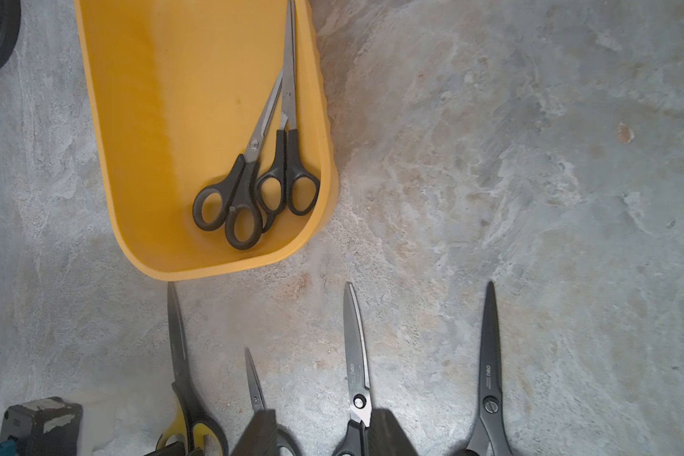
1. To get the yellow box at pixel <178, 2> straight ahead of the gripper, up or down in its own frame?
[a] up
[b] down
a
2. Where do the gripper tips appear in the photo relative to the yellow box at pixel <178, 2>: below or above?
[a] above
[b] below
b
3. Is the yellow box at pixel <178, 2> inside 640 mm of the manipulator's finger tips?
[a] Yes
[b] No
a
